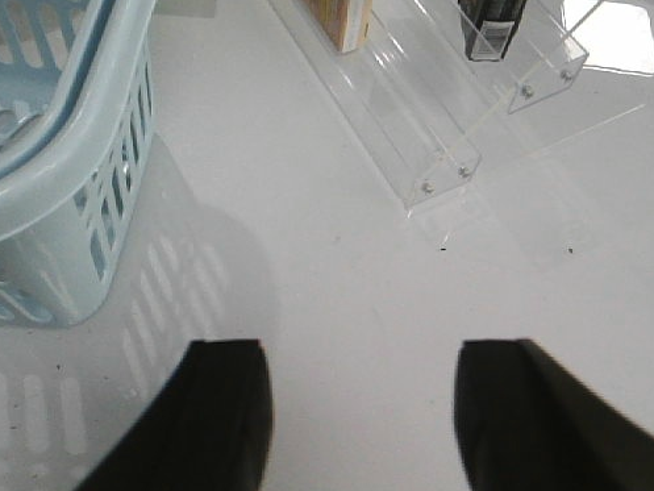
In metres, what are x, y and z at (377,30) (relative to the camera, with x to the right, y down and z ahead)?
(0.040, -0.172, 0.511)

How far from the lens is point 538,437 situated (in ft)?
0.314

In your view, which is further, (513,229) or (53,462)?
(513,229)

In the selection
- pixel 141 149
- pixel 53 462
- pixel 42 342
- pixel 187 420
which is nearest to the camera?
pixel 187 420

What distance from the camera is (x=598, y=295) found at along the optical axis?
0.419m

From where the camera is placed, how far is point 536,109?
48.9 cm

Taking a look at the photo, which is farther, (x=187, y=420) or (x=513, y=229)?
(x=513, y=229)

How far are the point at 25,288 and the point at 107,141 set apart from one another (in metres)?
0.106

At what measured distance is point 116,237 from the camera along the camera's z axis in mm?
374

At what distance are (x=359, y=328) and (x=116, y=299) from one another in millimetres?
146

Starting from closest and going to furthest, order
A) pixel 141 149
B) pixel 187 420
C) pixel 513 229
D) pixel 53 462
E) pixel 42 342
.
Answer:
1. pixel 187 420
2. pixel 53 462
3. pixel 42 342
4. pixel 141 149
5. pixel 513 229

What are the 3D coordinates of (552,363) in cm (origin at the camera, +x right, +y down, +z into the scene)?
(3.4, 1.8, 9.7)

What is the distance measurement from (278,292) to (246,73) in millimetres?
179

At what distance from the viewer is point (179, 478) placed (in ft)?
0.269

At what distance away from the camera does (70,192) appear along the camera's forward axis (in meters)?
0.227

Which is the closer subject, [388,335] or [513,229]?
[388,335]

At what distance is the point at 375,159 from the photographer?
1.491ft

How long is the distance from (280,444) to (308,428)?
0.017 m

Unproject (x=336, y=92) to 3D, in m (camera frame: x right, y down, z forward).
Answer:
(0.007, -0.114, 0.479)

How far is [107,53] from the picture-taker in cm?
23.9

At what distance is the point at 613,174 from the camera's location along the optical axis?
46.6cm

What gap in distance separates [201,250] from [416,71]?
8.62 inches

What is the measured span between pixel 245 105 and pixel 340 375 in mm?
207
